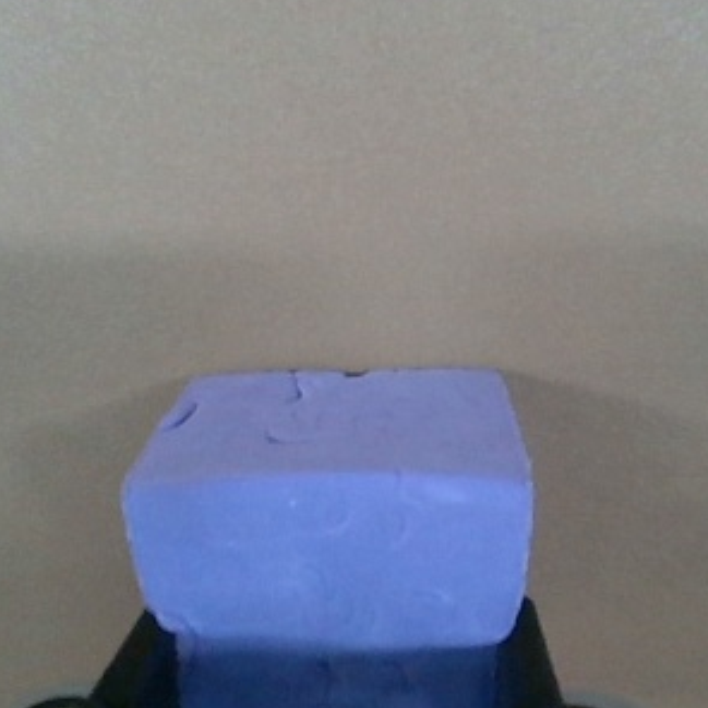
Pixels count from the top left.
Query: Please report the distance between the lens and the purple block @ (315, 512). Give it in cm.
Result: That's 13.0 centimetres.
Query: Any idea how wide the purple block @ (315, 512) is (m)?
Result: Just about 0.057 metres.
